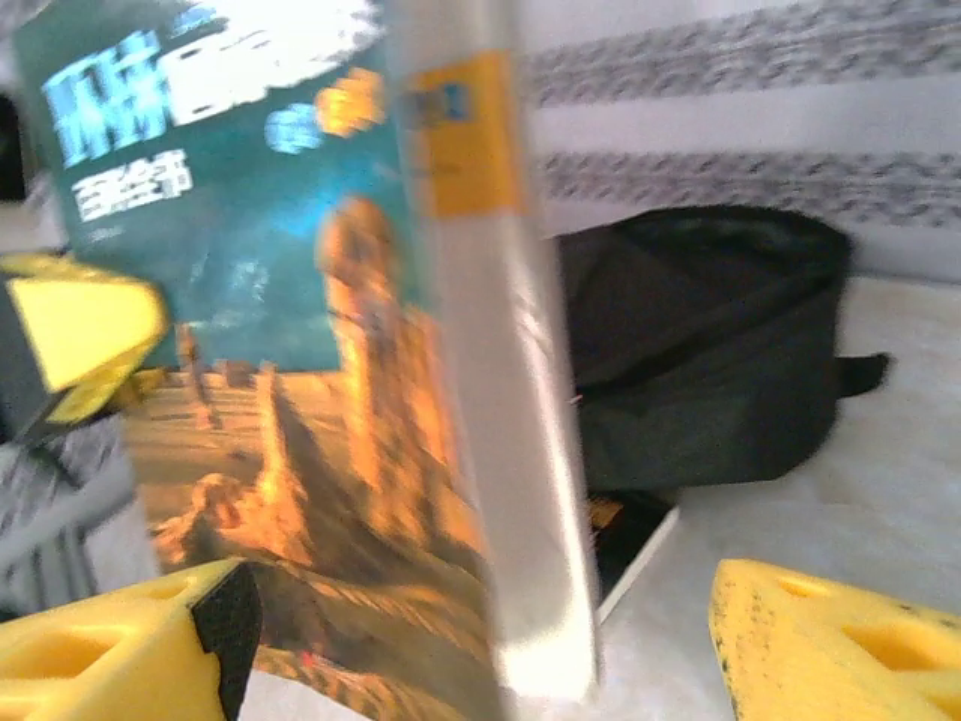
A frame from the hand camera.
Relative to the jaws, the side-to-side position of the black book @ (632, 521) is 10.9 cm to the right.
In the gripper's forward direction, the gap from the tips to the bag @ (712, 382) measures 26.0 cm.
Compared with the jaws, the bag @ (712, 382) is off to the right.
